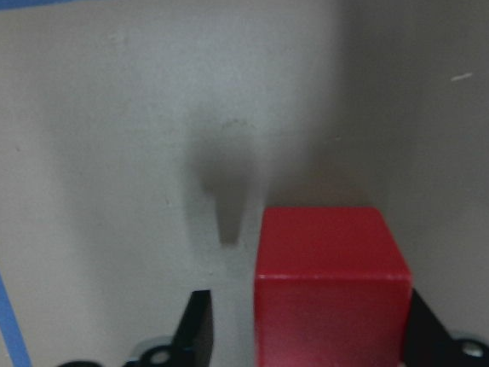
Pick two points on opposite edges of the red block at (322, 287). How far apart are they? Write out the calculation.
Actual span ≈ 4.8 cm
Edges: (255, 287), (411, 287)
Span in the image = 411 − 255 = 156 px
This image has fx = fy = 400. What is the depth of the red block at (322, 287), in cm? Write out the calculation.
Distance from the camera = focal length × actual span / span in the image = 400 × 4.8 / 156 = 12.3 cm
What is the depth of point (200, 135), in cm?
15.7
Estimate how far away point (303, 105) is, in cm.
15.3
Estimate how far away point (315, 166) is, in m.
0.16
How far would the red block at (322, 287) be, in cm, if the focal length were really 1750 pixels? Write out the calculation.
Distance from the camera = focal length × actual span / span in the image = 1750 × 4.8 / 156 = 53.8 cm
